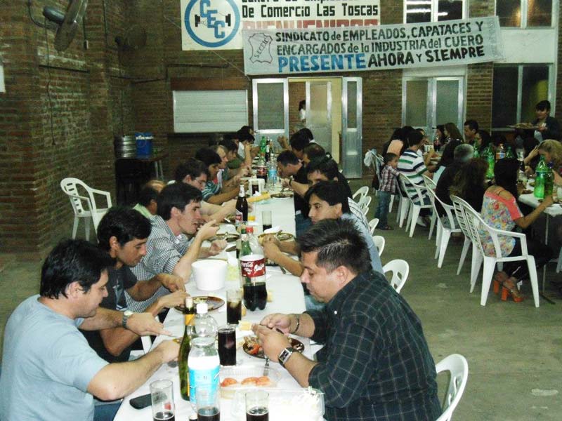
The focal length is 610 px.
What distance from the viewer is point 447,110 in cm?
1292

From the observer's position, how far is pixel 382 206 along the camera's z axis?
845 cm

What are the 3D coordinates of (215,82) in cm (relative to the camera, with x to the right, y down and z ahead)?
(-135, -264, 1246)

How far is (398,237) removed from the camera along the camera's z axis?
8109 millimetres

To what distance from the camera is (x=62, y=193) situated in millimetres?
7938

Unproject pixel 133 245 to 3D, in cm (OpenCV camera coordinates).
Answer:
(-74, 17, 302)

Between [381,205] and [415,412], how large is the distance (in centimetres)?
646

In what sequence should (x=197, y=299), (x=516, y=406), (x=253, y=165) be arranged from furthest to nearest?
(x=253, y=165) > (x=516, y=406) > (x=197, y=299)

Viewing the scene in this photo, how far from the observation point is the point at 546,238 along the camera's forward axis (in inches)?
232

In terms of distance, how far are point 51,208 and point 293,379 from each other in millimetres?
5994

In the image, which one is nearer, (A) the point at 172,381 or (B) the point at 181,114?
(A) the point at 172,381

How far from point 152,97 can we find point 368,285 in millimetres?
11045

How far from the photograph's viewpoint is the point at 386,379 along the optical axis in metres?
2.09

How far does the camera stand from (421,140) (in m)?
7.91

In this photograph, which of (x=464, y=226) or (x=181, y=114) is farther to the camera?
(x=181, y=114)

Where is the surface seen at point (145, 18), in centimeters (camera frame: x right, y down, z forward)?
(-272, -385, 1213)

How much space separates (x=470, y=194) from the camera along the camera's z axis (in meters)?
6.06

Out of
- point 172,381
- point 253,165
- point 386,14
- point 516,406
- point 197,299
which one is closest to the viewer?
point 172,381

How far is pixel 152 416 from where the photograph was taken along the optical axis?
194 centimetres

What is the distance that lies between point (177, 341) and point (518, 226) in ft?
14.1

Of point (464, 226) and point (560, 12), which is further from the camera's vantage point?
point (560, 12)

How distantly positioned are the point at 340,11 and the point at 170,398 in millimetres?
11546

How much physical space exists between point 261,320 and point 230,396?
65cm
